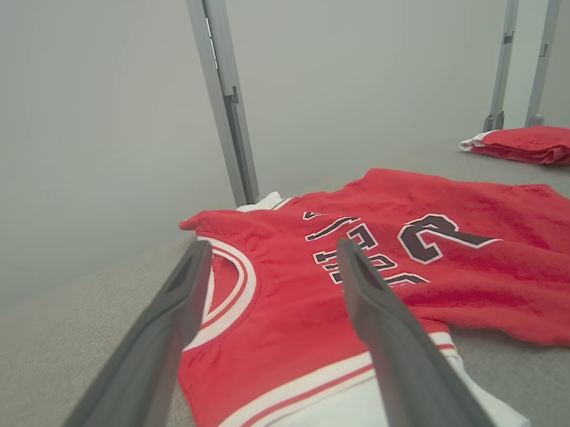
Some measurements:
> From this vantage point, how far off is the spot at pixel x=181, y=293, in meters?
0.080 m
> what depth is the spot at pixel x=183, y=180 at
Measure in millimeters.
644 mm
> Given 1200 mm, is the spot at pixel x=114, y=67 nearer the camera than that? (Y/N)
Y
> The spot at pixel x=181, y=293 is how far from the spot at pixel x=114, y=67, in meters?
0.568 m
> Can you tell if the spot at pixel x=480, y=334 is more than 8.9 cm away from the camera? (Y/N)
Y
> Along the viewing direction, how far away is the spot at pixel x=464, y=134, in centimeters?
106.7 cm
